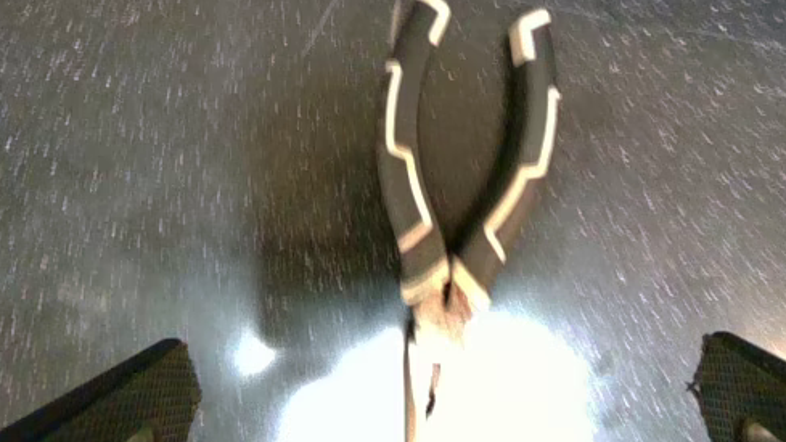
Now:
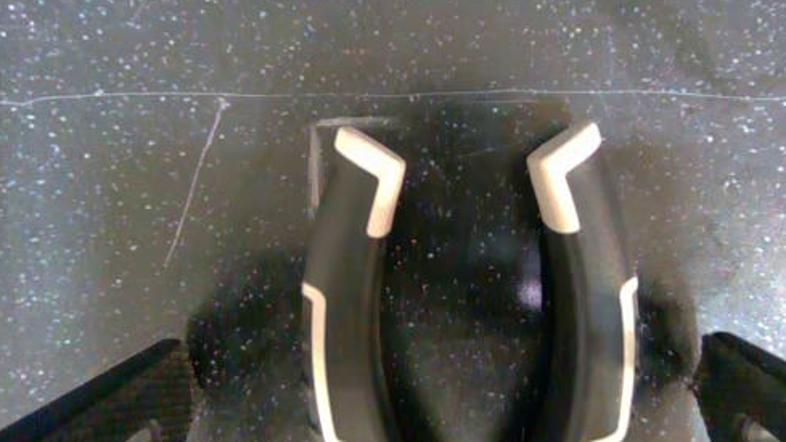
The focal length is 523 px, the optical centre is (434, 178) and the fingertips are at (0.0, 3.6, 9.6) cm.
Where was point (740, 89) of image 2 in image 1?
[625, 21]
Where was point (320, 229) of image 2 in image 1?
[403, 33]
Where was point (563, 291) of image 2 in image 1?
[520, 93]
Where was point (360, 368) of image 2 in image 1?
[413, 112]
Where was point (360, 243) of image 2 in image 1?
[424, 45]
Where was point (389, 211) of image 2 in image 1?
[441, 32]
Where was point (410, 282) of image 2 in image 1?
[437, 92]
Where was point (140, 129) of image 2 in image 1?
out of view
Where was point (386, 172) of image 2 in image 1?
[442, 10]
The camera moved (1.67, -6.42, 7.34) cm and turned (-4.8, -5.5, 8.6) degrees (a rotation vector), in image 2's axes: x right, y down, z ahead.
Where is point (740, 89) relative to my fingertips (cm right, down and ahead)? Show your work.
Match in image 1: (625, 21)
Lens distortion: small
With the camera's turn undone = (625, 21) rotated by (4.8, 5.5, -8.6) degrees = (660, -68)
Disparity in y = -68 - 89 = -157 px
Pixels from centre = -68 - 178 = -246 px
Depth = (focal length · move down - pixels from centre · move ahead) / disparity = (523 · (-6.42) - (-246) · 7.34) / (-157) = (-3357.66 - (-1805.64)) / (-157) = -1552.02 / (-157) = 9.9 cm
Right of the camera = (x - centre x) · depth / focal length = (740 - 434) · 9.9 / 523 = 5.8 cm
Down from the camera = (y - centre y) · depth / focal length = (89 - 178) · 9.9 / 523 = -1.7 cm
From the fingertips = (right, down, depth) - fingertips = (5.8, -1.7, 9.9) - (0.0, 3.6, 9.6) = (5.8, -5.3, 0.3) cm
If I closed now, would that point be between the fingertips? no
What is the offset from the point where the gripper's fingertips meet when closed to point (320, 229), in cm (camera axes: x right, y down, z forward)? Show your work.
Match in image 1: (403, 33)
Lens distortion: small
With the camera's turn undone = (403, 33) rotated by (4.8, 5.5, -8.6) degrees = (428, -12)
Disparity in y = -12 - 229 = -241 px
Pixels from centre = -12 - 178 = -190 px
Depth = (focal length · move down - pixels from centre · move ahead) / disparity = (523 · (-6.42) - (-190) · 7.34) / (-241) = (-3357.66 - (-1394.6)) / (-241) = -1963.06 / (-241) = 8.1 cm
Right of the camera = (x - centre x) · depth / focal length = (320 - 434) · 8.1 / 523 = -1.8 cm
Down from the camera = (y - centre y) · depth / focal length = (229 - 178) · 8.1 / 523 = 0.8 cm
From the fingertips = (right, down, depth) - fingertips = (-1.8, 0.8, 8.1) - (0.0, 3.6, 9.6) = (-1.8, -2.8, -1.5) cm
If I closed now, would that point be between the fingertips? no
